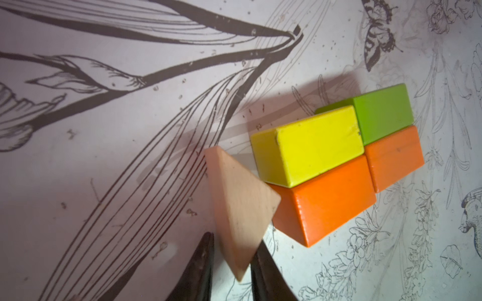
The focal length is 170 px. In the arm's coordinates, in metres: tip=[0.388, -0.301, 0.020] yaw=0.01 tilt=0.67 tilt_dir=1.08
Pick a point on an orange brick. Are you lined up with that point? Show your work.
Orange brick: at (325, 200)
Going straight down, the gripper lands at: (233, 243)
Error right in the image ≈ 0.045 m
Error up in the image ≈ 0.023 m
Image right, in the arm's axes = (cos(yaw), sin(yaw)) = (cos(0.01), sin(0.01)) = (1.000, 0.010)
Image up, in the arm's axes = (-sin(yaw), cos(yaw)) = (-0.010, 1.000)
Move = error right · image right + error up · image up = 0.045 · (1.000, 0.010) + 0.023 · (-0.010, 1.000) = (0.045, 0.023) m
Target = tip + move = (0.388, -0.301) + (0.045, 0.023) = (0.433, -0.278) m
Distance to move = √(0.045² + 0.023²) = 0.051 m
Lined up (within 0.02 m)? 0.051 ≥ 0.02, so no
